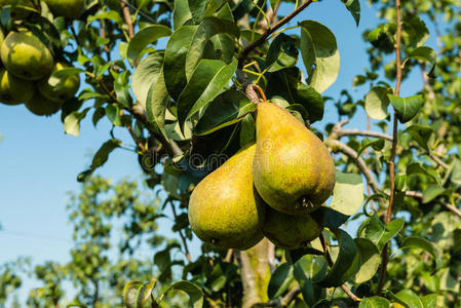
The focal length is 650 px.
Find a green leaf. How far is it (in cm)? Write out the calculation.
Position in the image: (177, 60)
Edge pixels: (171, 97), (183, 26)
Apparent size = √((183 - 171)² + (97 - 26)²) = 72 px
Actual size ≈ 6.2 cm
Distance from the camera = focal length × actual size / apparent size = 650 × 6.2 / 72 = 56.0 cm
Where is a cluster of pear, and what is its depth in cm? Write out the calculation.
Position in the image: (266, 187)
Edge pixels: (208, 242), (317, 138)
Apparent size = √((317 - 208)² + (242 - 138)²) = 151 px
Actual size ≈ 12.4 cm
Distance from the camera = focal length × actual size / apparent size = 650 × 12.4 / 151 = 53.4 cm
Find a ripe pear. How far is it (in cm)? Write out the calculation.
Position in the image: (290, 162)
Edge pixels: (265, 103), (310, 212)
Apparent size = √((310 - 265)² + (212 - 103)²) = 118 px
Actual size ≈ 9.3 cm
Distance from the camera = focal length × actual size / apparent size = 650 × 9.3 / 118 = 51.2 cm
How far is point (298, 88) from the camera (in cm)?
62.4
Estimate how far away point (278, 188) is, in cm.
51.1
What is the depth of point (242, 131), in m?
0.620
